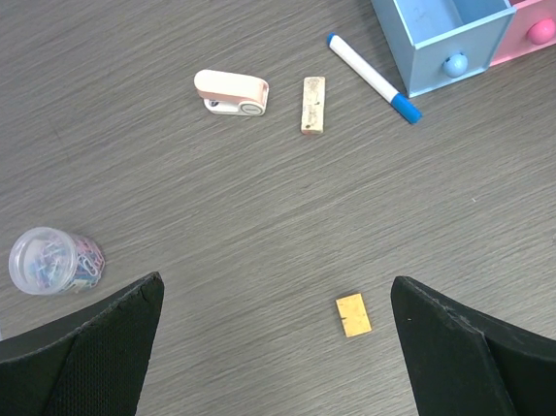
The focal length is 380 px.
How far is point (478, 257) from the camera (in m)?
0.321
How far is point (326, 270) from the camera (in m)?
0.339
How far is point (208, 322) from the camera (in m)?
0.348
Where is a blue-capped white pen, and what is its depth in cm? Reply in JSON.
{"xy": [337, 43], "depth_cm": 36.4}
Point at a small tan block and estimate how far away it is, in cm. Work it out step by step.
Position in the image: (351, 308)
Edges: (348, 297), (359, 334)
Size in the image = sqrt((359 - 348)^2 + (334 - 297)^2) = 39 px
Actual size ≈ 3.2 cm
Distance from the camera = focal length * actual size / size in the image = 380 * 3.2 / 39 = 31.2 cm
